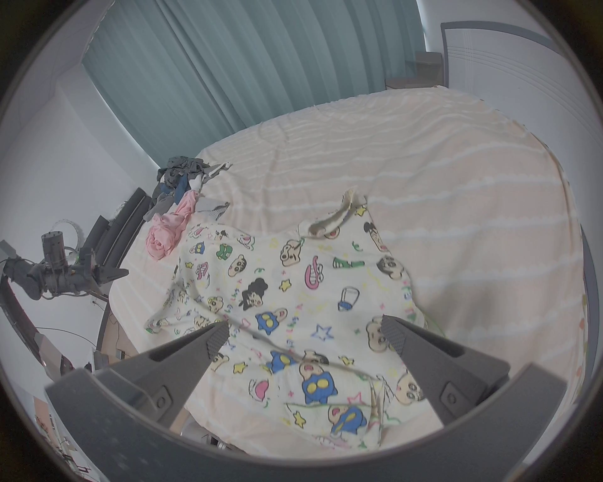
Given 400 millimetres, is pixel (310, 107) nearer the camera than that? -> Nope
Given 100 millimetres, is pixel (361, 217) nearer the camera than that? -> Nope
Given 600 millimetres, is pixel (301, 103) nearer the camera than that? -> Nope
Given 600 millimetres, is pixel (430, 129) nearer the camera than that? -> Yep
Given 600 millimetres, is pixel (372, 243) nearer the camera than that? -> Yep
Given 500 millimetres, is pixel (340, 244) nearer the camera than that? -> Yep
